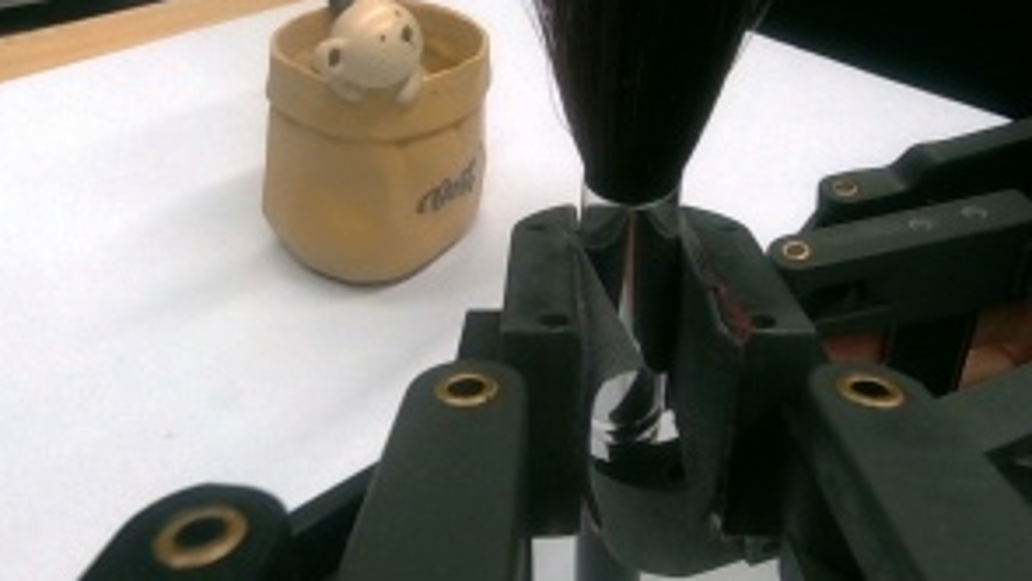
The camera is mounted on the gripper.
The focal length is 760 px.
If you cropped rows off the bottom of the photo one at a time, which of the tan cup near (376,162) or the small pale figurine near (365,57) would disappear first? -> The tan cup.
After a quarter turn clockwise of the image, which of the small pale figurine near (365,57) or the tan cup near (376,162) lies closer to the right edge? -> The small pale figurine.
